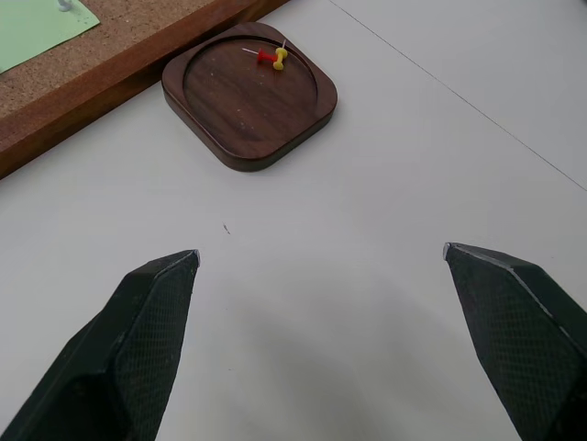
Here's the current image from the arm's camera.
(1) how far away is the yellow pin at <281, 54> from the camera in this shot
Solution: 0.224 meters.
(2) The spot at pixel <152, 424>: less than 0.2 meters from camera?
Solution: Yes.
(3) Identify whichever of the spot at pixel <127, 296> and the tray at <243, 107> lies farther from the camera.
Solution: The tray at <243, 107>.
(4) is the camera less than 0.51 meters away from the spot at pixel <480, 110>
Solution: Yes.
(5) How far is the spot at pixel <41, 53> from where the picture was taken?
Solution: 0.202 meters.
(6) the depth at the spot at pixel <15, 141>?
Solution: 0.179 meters.
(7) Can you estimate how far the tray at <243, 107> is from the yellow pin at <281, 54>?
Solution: 0.045 meters.
